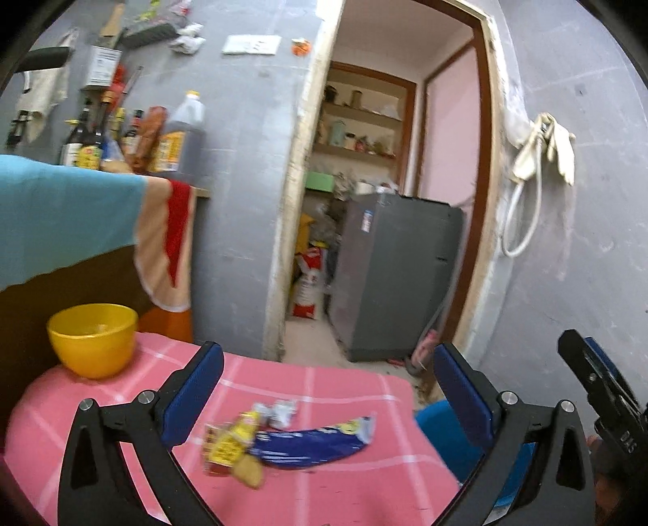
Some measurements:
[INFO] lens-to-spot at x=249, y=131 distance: 58 centimetres.
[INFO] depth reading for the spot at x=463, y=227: 112 centimetres.
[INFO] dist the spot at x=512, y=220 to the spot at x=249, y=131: 93 centimetres.
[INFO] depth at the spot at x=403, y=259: 112 centimetres.
